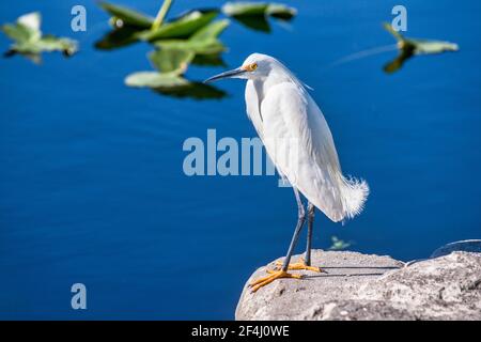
Query: Can you tell how far the green leaf at 181,26 is from the camera (metres)?
Result: 2.45 m
